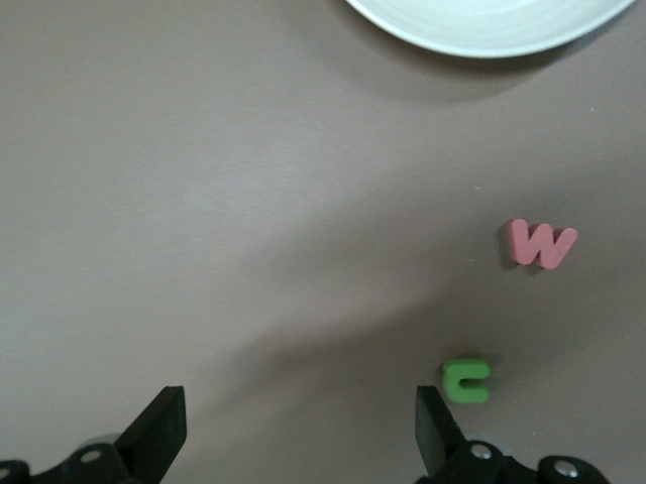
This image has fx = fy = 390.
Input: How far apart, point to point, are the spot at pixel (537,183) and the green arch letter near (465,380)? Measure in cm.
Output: 12
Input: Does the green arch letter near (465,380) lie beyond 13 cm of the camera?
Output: Yep.
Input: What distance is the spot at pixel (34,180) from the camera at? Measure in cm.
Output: 22
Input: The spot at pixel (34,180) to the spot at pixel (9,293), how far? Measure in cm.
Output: 7
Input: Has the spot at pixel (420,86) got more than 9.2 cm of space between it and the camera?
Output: Yep.
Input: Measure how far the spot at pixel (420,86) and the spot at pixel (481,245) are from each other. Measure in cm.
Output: 9
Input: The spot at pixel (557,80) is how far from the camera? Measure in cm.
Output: 21
